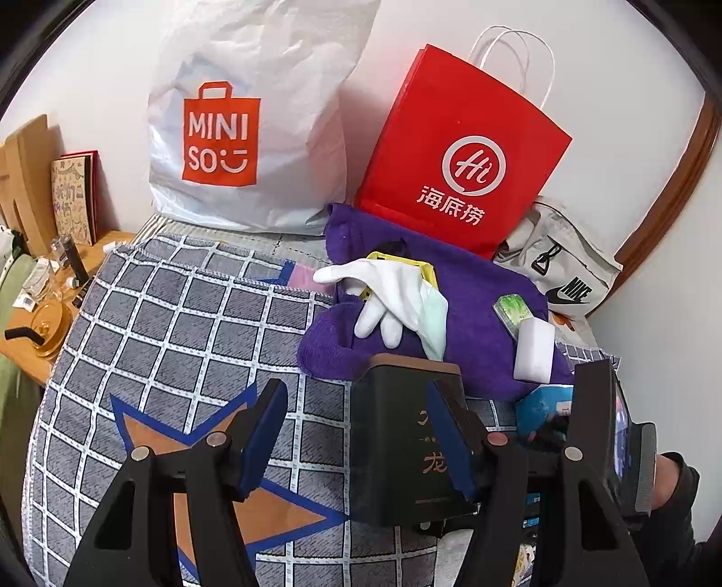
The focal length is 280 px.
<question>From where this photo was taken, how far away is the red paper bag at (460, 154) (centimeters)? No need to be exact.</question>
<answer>27cm or so.</answer>
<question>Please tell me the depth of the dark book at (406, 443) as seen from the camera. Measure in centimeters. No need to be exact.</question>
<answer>Around 16cm.</answer>
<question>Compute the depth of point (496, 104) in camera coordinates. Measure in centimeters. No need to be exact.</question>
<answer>Point (496, 104) sits about 22cm away.</answer>
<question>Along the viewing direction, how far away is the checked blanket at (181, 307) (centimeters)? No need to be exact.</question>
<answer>It's roughly 22cm from the lens.</answer>
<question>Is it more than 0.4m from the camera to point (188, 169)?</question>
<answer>No.</answer>
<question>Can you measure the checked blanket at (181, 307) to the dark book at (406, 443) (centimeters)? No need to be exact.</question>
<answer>Estimated: 22cm.</answer>
